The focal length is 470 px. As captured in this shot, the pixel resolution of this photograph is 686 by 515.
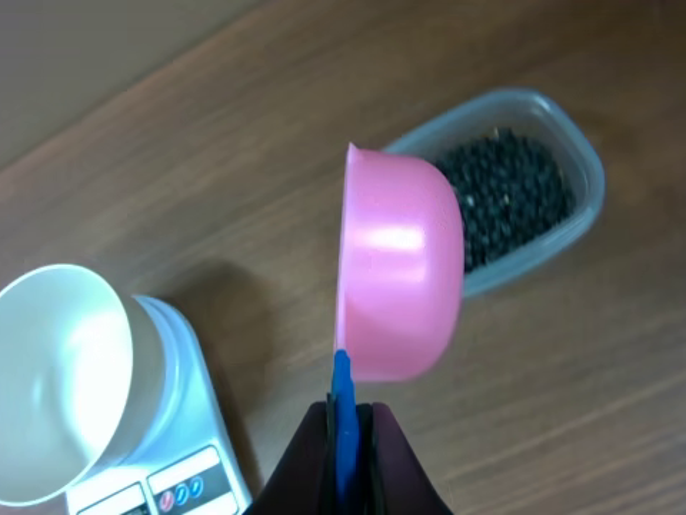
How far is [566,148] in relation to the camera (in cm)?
30.4

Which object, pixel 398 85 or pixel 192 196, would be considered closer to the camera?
pixel 398 85

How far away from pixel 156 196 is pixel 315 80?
201 mm

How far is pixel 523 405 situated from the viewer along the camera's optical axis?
0.327 meters

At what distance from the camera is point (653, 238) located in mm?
330

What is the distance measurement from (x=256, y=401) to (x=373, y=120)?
0.269 meters

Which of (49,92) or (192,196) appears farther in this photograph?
(49,92)

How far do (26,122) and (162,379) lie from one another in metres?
0.371

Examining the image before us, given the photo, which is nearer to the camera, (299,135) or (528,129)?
(528,129)

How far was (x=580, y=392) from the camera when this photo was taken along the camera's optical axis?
318mm

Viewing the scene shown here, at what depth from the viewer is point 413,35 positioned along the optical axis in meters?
0.440

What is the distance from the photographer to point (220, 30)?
0.518 metres

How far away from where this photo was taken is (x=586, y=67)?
14.96 inches

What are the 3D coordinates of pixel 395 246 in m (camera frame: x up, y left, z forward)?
(0.002, -0.012, 0.108)

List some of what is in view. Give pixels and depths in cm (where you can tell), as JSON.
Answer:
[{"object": "white scale", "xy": [172, 431], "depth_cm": 37.6}, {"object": "pink scoop", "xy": [399, 265], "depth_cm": 10.7}, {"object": "empty white bowl", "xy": [35, 378], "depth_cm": 39.5}, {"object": "clear tub", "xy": [588, 165]}]

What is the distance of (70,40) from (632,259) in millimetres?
547

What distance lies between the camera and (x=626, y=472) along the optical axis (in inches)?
11.72

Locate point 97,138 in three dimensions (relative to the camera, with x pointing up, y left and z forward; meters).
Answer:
(0.136, 0.279, 0.531)
